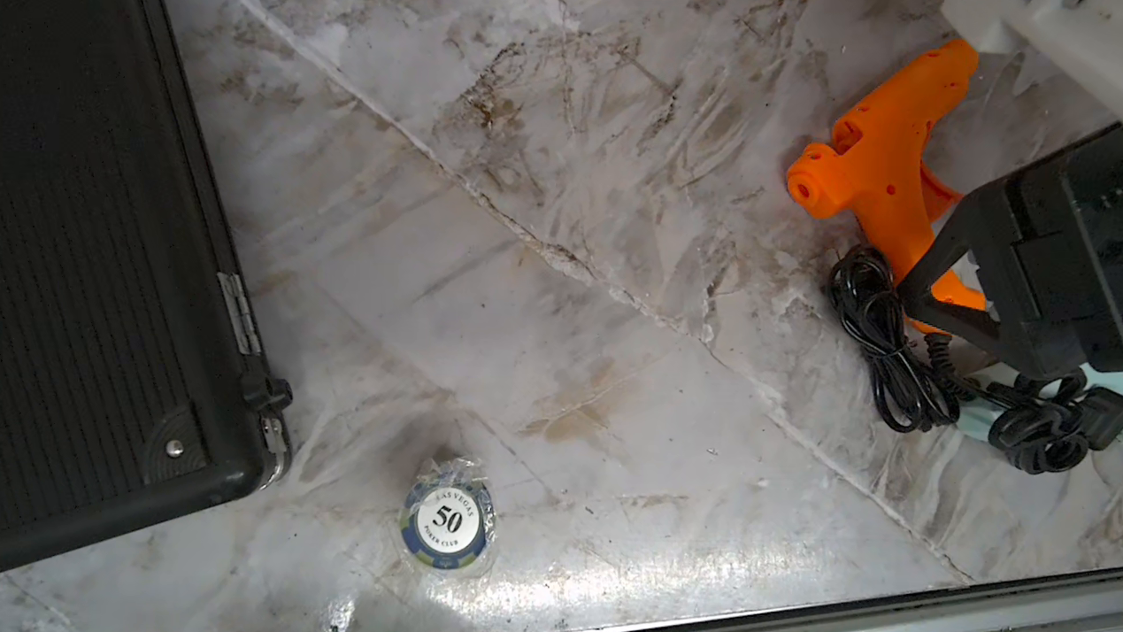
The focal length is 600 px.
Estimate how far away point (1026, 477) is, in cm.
31.6
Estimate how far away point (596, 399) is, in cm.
29.6
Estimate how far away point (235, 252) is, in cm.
27.0
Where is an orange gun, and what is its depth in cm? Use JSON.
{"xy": [863, 177], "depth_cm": 27.9}
